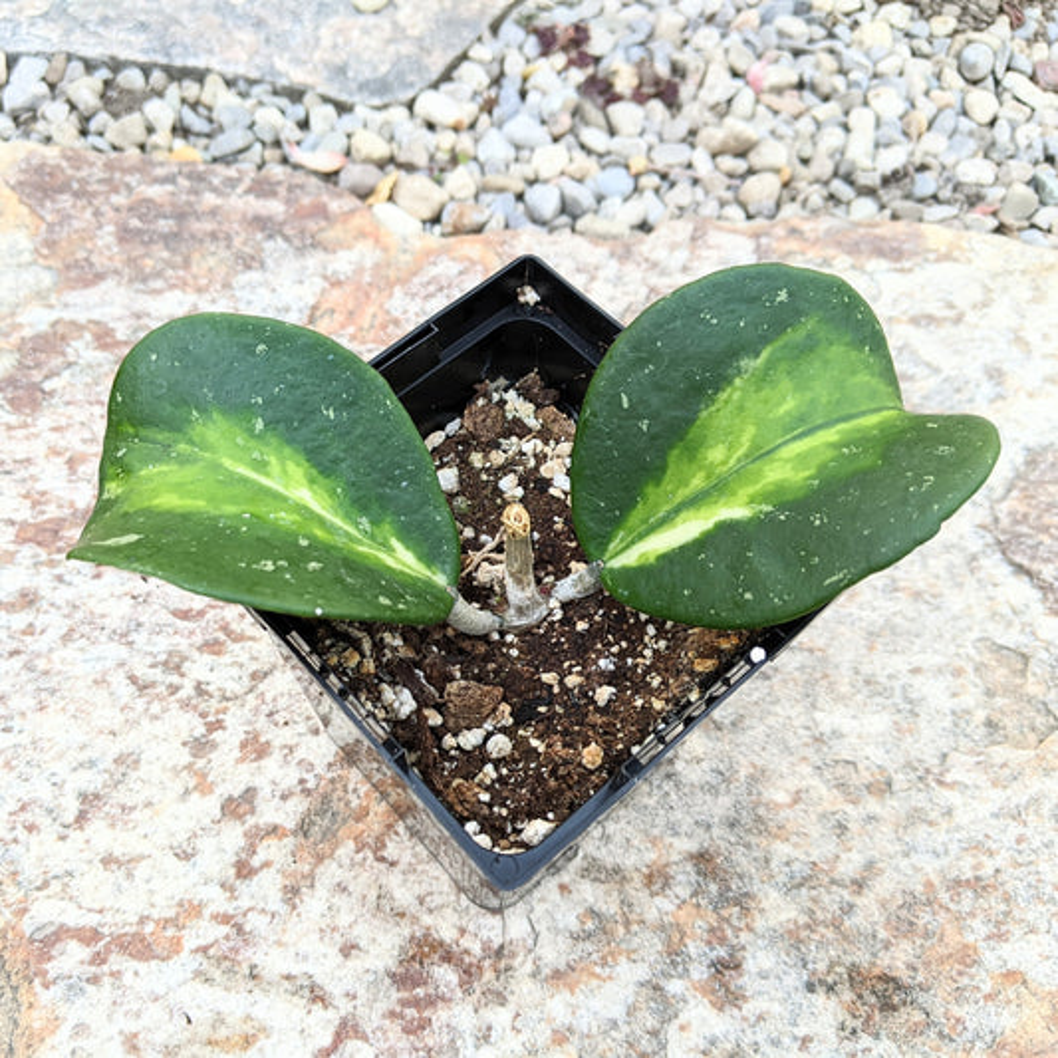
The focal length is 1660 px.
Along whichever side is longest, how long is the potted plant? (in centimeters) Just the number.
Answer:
14.5
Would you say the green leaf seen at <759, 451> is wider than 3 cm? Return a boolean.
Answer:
true
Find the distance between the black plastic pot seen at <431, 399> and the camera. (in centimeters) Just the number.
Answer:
32.4
